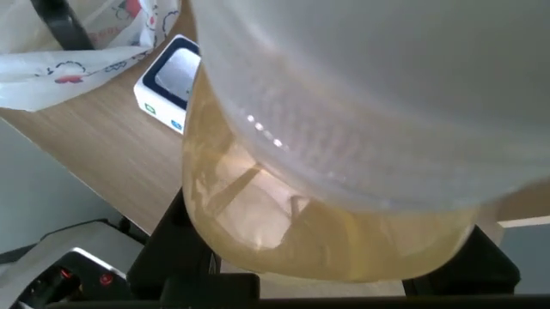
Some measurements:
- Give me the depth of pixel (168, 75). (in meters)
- Around 0.390m.
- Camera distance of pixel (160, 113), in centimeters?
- Looks like 40.2cm.
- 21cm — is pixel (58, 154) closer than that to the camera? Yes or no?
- no
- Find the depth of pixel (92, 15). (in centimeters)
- That's 46.1cm.
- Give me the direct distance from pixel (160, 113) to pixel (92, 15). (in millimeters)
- ~229mm
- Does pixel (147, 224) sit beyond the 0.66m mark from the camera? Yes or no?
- no
